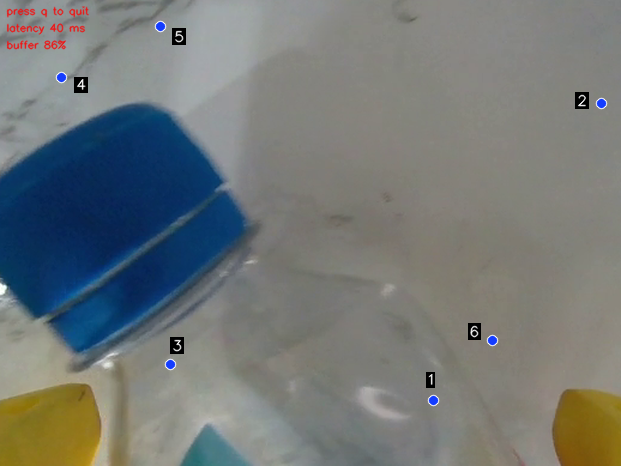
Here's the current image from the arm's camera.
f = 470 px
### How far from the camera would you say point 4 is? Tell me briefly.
Depth: 3.4 inches.

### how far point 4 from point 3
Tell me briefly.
Looks like 2.3 inches.

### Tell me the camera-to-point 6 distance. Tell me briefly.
Close to 4.1 inches.

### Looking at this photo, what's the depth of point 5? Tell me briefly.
Maybe 3.4 inches.

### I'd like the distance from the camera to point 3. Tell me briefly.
It's roughly 3.9 inches from the lens.

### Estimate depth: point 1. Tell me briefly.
Close to 4.1 inches.

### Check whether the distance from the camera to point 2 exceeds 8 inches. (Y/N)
N

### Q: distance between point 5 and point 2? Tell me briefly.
approx 3.5 inches

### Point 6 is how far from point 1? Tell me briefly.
Somewhere around 0.7 inches.

